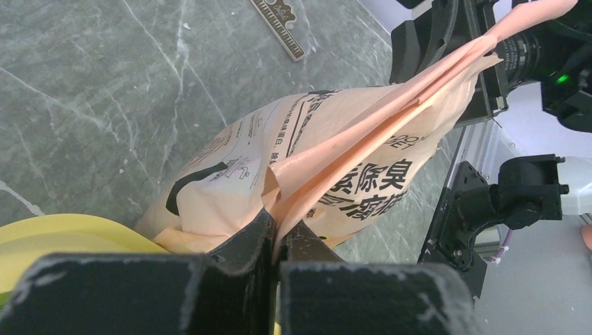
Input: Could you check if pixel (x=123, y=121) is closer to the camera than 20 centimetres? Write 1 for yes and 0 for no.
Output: 0
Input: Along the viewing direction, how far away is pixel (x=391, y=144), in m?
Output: The estimated depth of pixel (x=391, y=144) from the camera is 0.13 metres.
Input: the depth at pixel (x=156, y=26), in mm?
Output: Pixel (x=156, y=26) has a depth from the camera of 365 millimetres.
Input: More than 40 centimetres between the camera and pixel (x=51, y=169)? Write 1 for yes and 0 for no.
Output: 0
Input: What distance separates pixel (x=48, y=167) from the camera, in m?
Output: Pixel (x=48, y=167) has a depth from the camera of 0.27 metres.
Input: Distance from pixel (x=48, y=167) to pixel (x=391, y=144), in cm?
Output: The direct distance between pixel (x=391, y=144) and pixel (x=48, y=167) works out to 30 centimetres.
